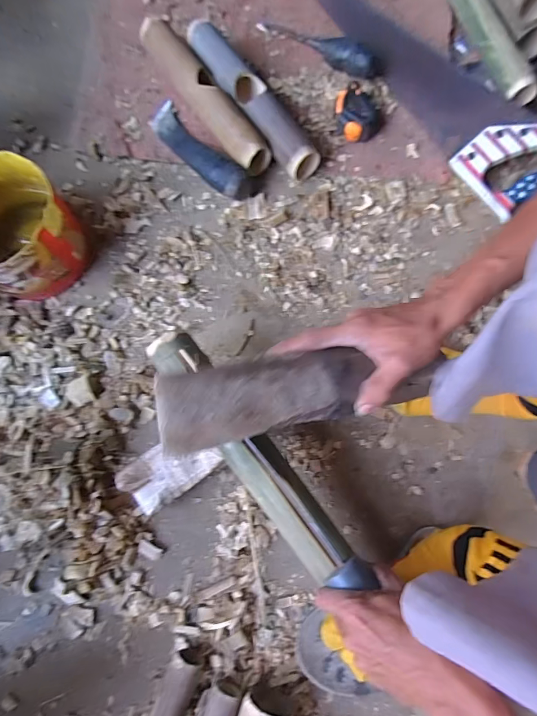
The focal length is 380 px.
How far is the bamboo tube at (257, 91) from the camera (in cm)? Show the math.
Edges: (194, 20), (312, 174)
Physical size across the line of sight ~ 28.7 cm
Size in pixels = sqrt((312 - 194)**2 + (174 - 20)**2) = 194 px
Depth = focal length * physical size / size in pixels = 380 * 28.7 / 194 = 56.2 cm
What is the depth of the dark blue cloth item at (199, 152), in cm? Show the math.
Edges: (156, 113), (249, 198)
Physical size across the line of sight ~ 18.4 cm
Size in pixels = sqrt((249 - 156)**2 + (198 - 113)**2) = 126 px
Depth = focal length * physical size / size in pixels = 380 * 18.4 / 126 = 55.5 cm
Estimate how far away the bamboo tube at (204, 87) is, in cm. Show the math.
Edges: (142, 22), (264, 172)
Physical size across the line of sight ~ 28.6 cm
Size in pixels = sqrt((264 - 142)**2 + (172 - 22)**2) = 193 px
Depth = focal length * physical size / size in pixels = 380 * 28.6 / 193 = 56.3 cm
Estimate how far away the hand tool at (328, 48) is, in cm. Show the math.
Edges: (263, 22), (377, 78)
Physical size across the line of sight ~ 19.7 cm
Size in pixels = sqrt((377 - 263)**2 + (78 - 22)**2) = 127 px
Depth = focal length * physical size / size in pixels = 380 * 19.7 / 127 = 58.9 cm
